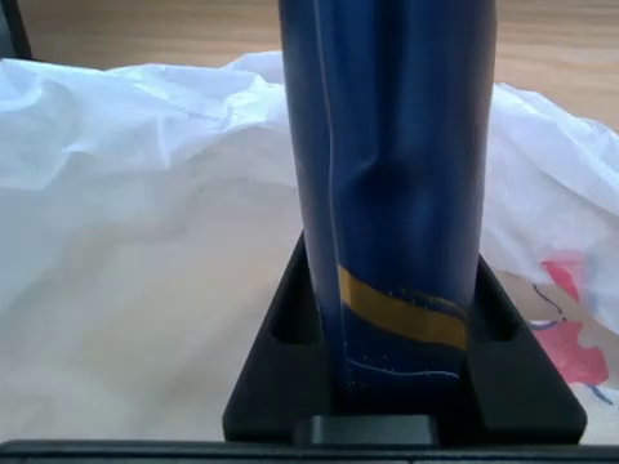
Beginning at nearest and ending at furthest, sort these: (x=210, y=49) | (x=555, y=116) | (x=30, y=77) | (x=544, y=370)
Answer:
(x=544, y=370) < (x=30, y=77) < (x=555, y=116) < (x=210, y=49)

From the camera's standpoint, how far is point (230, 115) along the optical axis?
0.136m

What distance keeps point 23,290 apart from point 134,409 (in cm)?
6.0

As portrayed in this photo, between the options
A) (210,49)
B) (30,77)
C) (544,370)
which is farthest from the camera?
(210,49)

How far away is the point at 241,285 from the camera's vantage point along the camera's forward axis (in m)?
0.196

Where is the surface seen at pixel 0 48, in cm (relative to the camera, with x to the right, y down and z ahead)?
(-20.7, -12.4, 30.1)

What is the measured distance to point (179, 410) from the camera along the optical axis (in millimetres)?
168

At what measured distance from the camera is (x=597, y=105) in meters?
0.306

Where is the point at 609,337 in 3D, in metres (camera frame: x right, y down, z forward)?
(0.128, 0.045, 0.167)

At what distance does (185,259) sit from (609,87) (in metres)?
0.327

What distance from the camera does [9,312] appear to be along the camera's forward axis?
0.130 meters

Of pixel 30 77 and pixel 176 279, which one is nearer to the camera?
pixel 30 77

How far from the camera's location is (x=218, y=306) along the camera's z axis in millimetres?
191

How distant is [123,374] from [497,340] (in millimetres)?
136

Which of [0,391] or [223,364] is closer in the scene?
[0,391]

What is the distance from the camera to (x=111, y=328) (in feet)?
0.514

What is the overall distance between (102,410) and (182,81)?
0.382 feet

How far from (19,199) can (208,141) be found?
0.052 m

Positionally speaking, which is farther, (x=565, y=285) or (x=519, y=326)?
(x=565, y=285)

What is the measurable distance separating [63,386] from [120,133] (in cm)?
8.6

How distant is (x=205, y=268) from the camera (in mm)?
178

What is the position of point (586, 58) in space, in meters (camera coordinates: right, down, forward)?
(0.205, -0.129, 0.293)

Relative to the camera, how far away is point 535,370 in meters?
0.070
